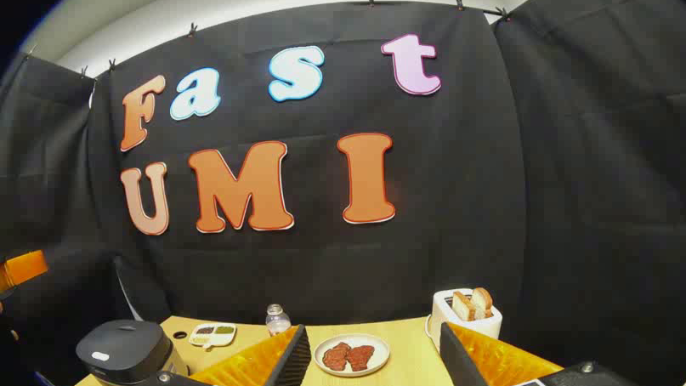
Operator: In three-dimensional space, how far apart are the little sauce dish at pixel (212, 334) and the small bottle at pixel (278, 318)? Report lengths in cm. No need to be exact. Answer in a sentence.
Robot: Between the little sauce dish at pixel (212, 334) and the small bottle at pixel (278, 318), the distance is 33 centimetres.
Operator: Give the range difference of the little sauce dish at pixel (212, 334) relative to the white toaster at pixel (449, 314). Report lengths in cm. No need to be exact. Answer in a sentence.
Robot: Seen from the camera, the little sauce dish at pixel (212, 334) lies further off than the white toaster at pixel (449, 314) by about 20 centimetres.
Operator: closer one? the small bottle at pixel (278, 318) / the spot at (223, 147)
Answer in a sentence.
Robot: Of the small bottle at pixel (278, 318) and the spot at (223, 147), nearest the camera position is the small bottle at pixel (278, 318).
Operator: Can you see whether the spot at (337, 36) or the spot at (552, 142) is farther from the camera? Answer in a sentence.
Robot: From the camera's viewpoint, the farther of the spot at (337, 36) and the spot at (552, 142) is the spot at (337, 36).
